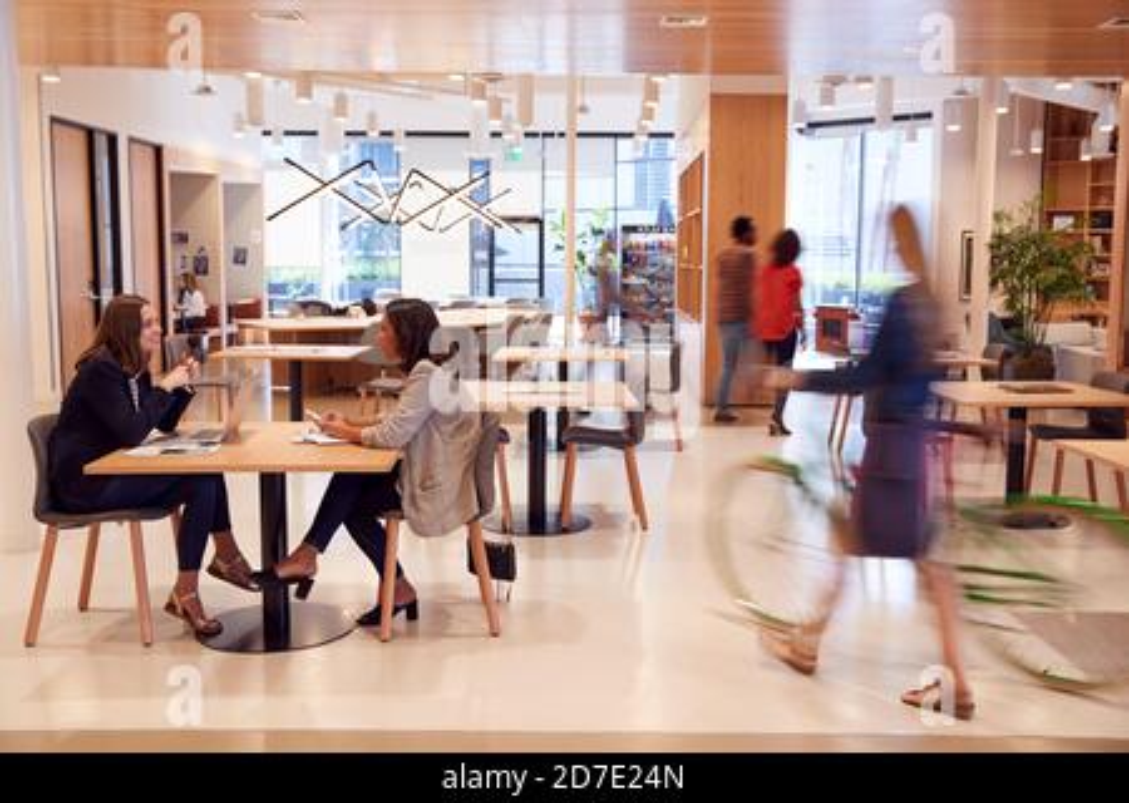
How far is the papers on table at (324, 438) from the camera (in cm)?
436.9
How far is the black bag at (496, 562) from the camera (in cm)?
479.7
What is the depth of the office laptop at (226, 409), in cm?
435.9
